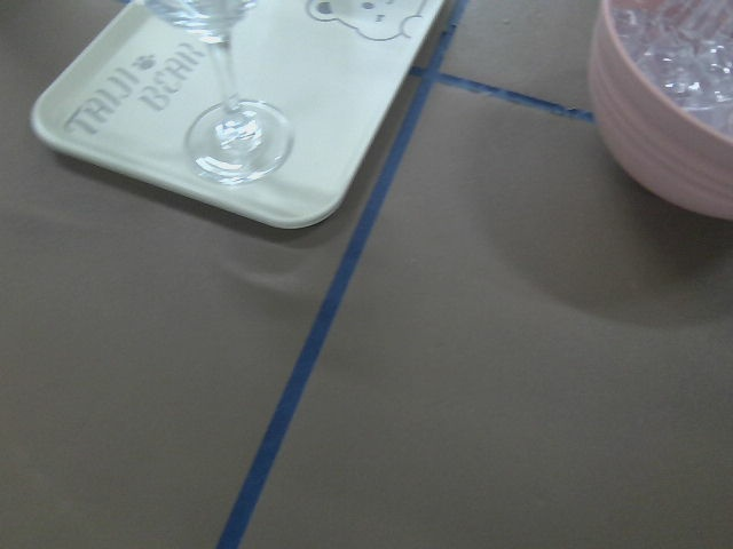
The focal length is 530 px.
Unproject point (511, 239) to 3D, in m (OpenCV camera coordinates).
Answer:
(0.089, -0.023, 0.329)

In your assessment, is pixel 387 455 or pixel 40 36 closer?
pixel 387 455

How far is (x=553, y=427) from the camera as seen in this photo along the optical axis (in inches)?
10.93

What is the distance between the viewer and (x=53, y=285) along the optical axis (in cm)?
31.1

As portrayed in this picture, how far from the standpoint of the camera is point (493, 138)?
36.7 centimetres

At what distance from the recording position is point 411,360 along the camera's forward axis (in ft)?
0.961

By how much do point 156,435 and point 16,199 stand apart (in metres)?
0.186

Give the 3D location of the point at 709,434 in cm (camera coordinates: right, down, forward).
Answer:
(17.9, 8.2, 27.7)

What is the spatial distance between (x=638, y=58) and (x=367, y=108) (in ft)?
0.568

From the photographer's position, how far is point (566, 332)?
0.302m

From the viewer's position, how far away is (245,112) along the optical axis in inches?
14.67

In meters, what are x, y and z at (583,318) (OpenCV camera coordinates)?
(0.124, 0.024, 0.306)

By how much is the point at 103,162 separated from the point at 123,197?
0.095 feet

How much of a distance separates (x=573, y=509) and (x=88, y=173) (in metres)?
0.348

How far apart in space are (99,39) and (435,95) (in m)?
0.255

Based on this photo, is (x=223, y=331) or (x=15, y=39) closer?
(x=223, y=331)

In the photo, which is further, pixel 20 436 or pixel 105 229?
pixel 105 229

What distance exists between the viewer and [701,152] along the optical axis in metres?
0.256

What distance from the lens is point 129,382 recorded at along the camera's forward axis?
28.5cm

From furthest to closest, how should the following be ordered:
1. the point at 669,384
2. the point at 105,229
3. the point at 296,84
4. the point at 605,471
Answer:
the point at 296,84 → the point at 105,229 → the point at 669,384 → the point at 605,471

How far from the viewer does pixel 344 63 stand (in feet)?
1.302

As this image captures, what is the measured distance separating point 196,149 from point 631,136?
0.266 metres

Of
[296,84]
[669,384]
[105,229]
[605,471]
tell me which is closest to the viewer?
[605,471]
